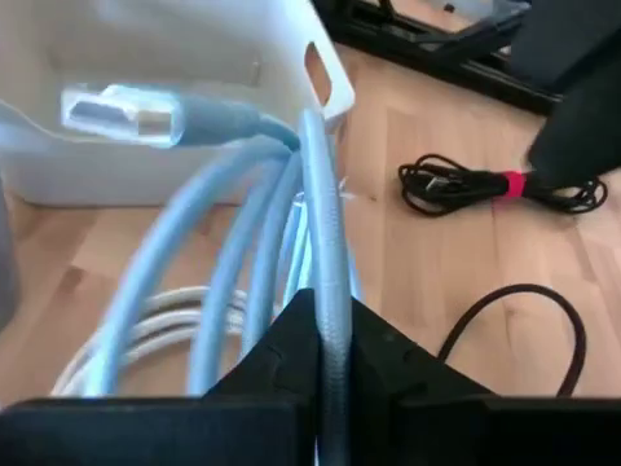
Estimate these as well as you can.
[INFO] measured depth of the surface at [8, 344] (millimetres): 182
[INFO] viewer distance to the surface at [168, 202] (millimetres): 250
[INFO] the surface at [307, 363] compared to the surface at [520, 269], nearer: surface at [307, 363]
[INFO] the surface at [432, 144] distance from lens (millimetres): 384
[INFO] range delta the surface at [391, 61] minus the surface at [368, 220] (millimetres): 154
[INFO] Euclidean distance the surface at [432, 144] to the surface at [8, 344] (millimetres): 345
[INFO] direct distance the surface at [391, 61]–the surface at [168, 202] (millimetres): 314
